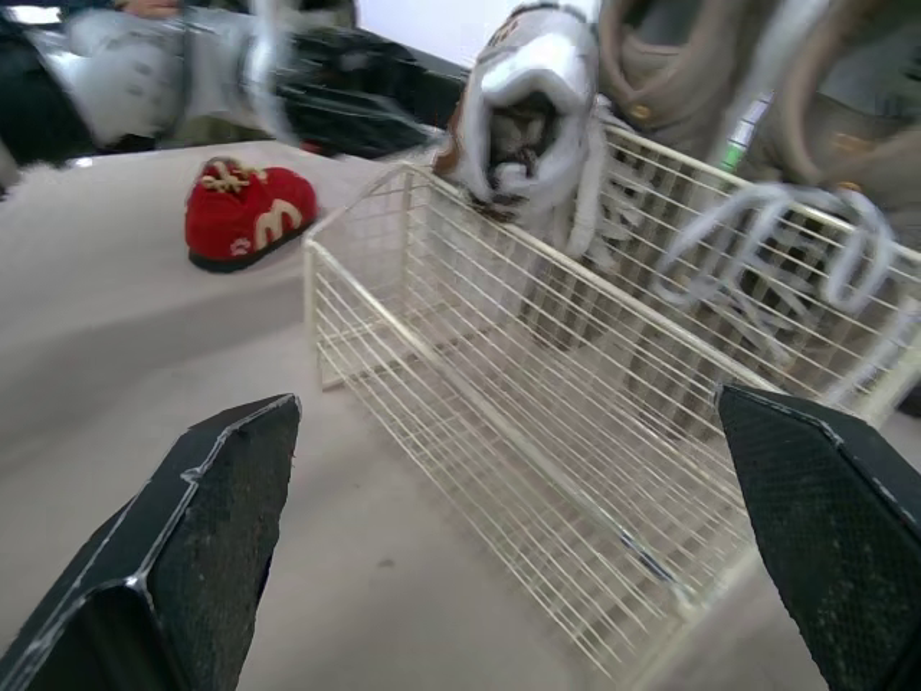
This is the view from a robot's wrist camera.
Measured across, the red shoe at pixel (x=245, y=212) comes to 7.3 centimetres.
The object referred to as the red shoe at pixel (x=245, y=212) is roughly 10.8 centimetres long.
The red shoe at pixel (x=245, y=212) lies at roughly 42.6 centimetres from the camera.
